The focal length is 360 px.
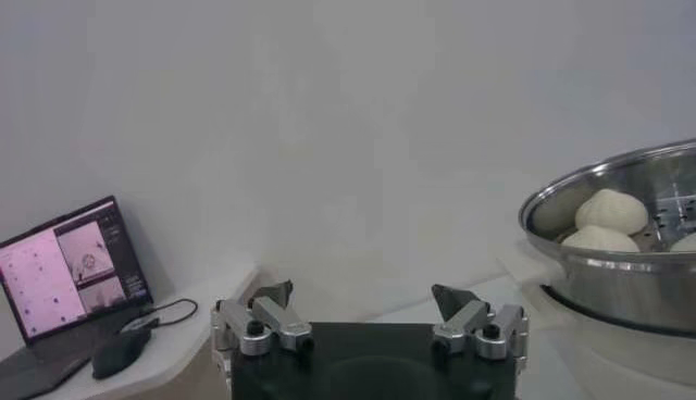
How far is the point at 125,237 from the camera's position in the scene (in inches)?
30.50

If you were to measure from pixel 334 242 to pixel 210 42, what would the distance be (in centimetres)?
47.6

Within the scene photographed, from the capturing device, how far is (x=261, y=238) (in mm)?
784

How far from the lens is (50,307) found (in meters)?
0.823

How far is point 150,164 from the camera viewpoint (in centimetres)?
78.0

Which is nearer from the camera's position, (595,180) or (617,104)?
(595,180)

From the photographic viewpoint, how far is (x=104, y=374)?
0.507 meters

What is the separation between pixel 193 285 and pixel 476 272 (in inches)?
24.91

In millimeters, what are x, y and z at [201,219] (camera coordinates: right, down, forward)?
(-328, 39, 791)

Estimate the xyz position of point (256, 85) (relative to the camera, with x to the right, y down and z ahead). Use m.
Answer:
(-0.188, -0.233, 0.715)

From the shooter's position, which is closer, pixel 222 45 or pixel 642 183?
pixel 642 183

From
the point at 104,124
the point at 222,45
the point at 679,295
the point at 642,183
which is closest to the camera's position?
the point at 679,295

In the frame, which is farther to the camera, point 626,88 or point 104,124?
point 104,124

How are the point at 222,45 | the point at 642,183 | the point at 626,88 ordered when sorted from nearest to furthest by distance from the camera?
the point at 642,183 < the point at 626,88 < the point at 222,45

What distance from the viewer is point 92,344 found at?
2.151 feet

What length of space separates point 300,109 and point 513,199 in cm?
45.6

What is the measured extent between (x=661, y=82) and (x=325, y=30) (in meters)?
0.596

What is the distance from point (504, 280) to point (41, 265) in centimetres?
102.2

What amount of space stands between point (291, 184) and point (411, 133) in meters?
0.265

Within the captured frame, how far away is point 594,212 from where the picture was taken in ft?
1.501

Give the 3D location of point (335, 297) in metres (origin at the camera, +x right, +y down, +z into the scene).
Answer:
(-0.031, 0.211, 0.789)

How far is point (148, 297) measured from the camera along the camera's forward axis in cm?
78.4

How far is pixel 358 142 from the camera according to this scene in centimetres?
71.3
